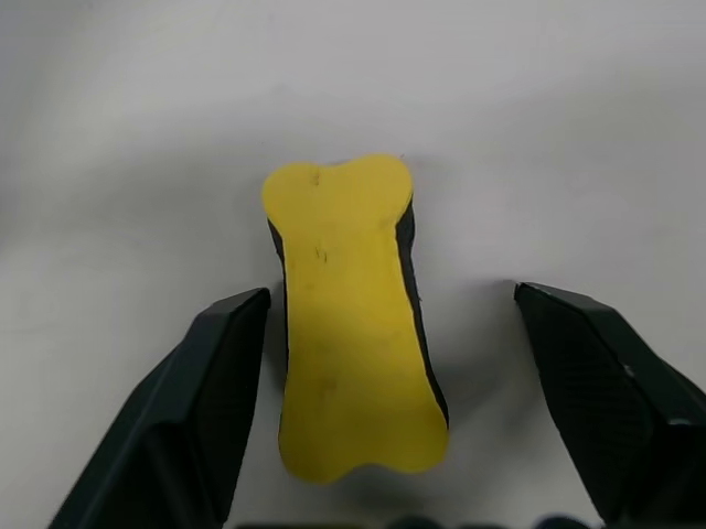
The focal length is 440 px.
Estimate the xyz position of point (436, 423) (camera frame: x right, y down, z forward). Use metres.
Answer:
(0.017, 0.030, 0.082)

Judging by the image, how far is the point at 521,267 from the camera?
0.107 m

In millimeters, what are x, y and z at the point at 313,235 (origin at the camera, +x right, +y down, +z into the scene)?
(-7, -6, 94)

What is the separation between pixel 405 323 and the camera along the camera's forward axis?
0.087 metres

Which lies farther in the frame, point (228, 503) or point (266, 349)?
point (266, 349)

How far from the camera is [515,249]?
0.355ft

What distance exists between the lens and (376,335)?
0.087 metres

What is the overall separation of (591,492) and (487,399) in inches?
1.08

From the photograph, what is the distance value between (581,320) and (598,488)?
0.028m

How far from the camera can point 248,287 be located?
0.111 m

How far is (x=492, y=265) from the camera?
10.8cm

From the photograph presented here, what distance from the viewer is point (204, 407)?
0.208 ft

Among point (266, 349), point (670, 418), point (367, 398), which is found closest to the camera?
point (670, 418)

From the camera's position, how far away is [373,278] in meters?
0.090

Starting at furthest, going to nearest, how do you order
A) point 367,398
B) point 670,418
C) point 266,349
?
point 266,349 > point 367,398 > point 670,418

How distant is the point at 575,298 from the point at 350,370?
0.149ft

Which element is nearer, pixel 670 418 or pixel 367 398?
pixel 670 418

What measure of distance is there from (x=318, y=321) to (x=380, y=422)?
23mm

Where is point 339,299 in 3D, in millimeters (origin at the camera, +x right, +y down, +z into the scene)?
(-2, 7, 89)

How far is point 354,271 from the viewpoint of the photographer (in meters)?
0.091

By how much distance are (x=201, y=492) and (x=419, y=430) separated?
0.040 metres

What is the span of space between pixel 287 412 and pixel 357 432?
14 millimetres
